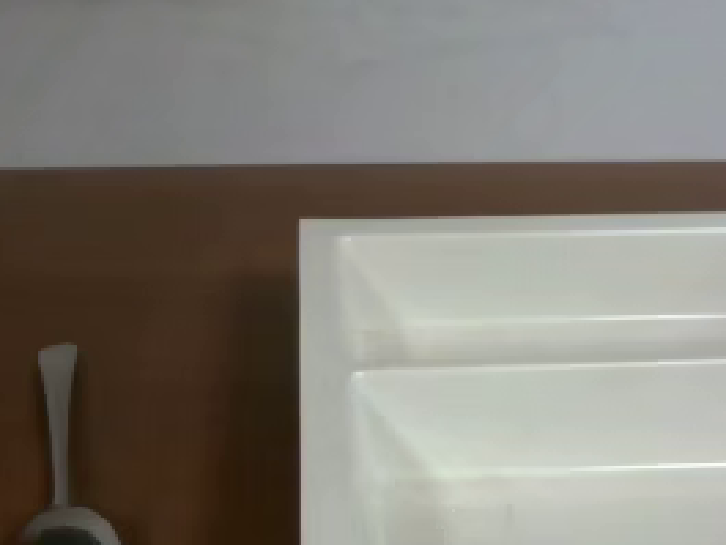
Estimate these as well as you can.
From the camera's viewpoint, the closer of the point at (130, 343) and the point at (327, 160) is the point at (130, 343).
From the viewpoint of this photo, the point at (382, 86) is 0.607m away.
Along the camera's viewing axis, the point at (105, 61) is 0.593m out.
